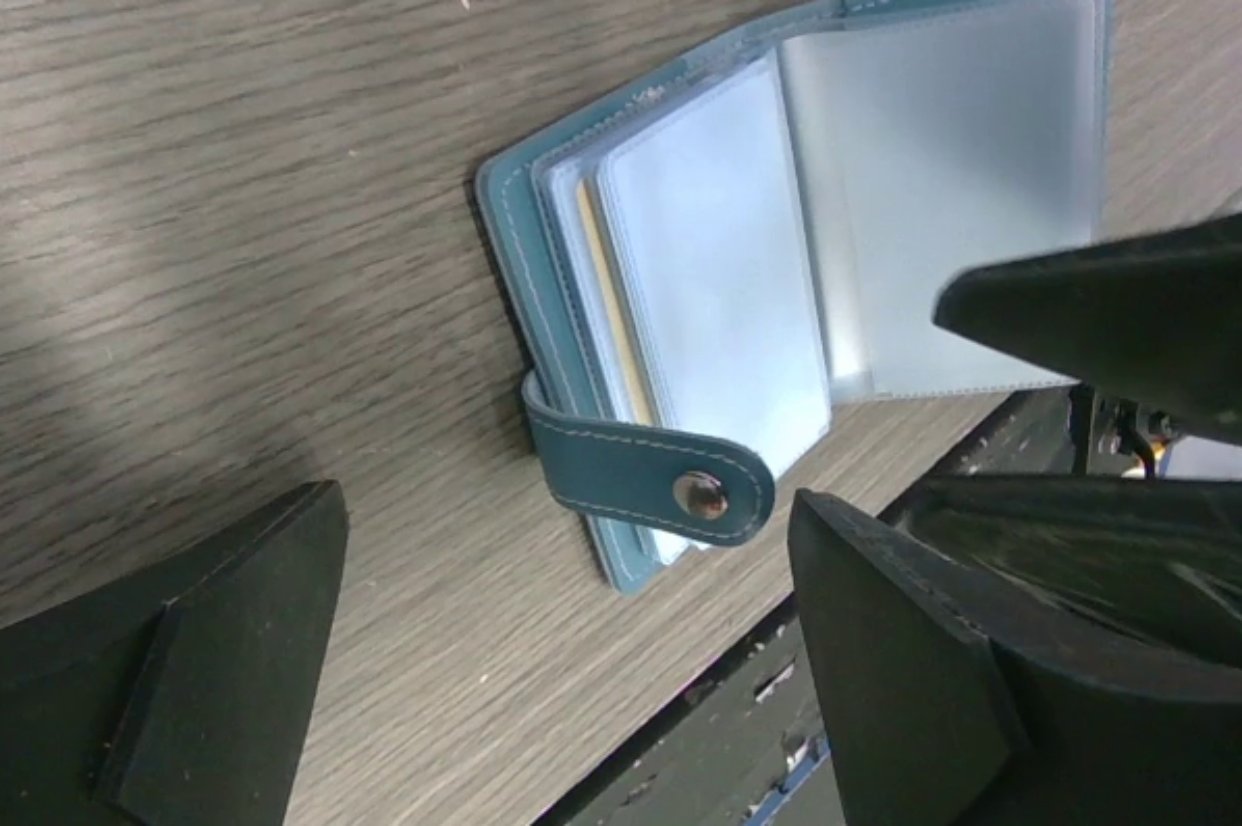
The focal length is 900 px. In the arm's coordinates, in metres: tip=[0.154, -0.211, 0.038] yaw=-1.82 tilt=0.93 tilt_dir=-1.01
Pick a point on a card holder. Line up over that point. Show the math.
Card holder: pixel (742, 214)
Going straight down, the gripper lands at: (461, 462)
Error right in the image ~ 0.063 m
Error up in the image ~ 0.044 m
Image right, in the arm's axes = (cos(yaw), sin(yaw)) = (cos(-1.82), sin(-1.82)) = (-0.247, -0.969)
Image up, in the arm's axes = (-sin(yaw), cos(yaw)) = (0.969, -0.247)
Move = error right * image right + error up * image up = 0.063 * (-0.247, -0.969) + 0.044 * (0.969, -0.247) = (0.027, -0.072) m
New position = tip + move = (0.154, -0.211) + (0.027, -0.072) = (0.181, -0.283) m
Length of the move = sqrt(0.027**2 + (-0.072)**2) = 0.077 m
Lined up before the move (within 0.02 m)? 0.077 >= 0.02, so no
